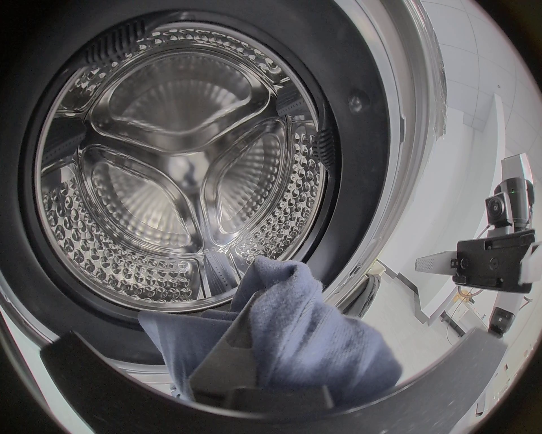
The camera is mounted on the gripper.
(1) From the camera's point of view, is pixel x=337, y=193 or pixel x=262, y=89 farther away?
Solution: The farther one is pixel x=262, y=89.
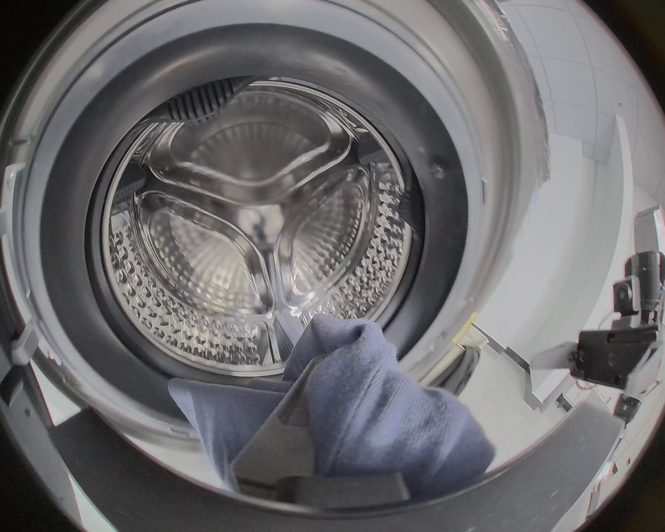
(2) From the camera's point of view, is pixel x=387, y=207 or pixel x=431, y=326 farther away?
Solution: The farther one is pixel x=387, y=207.
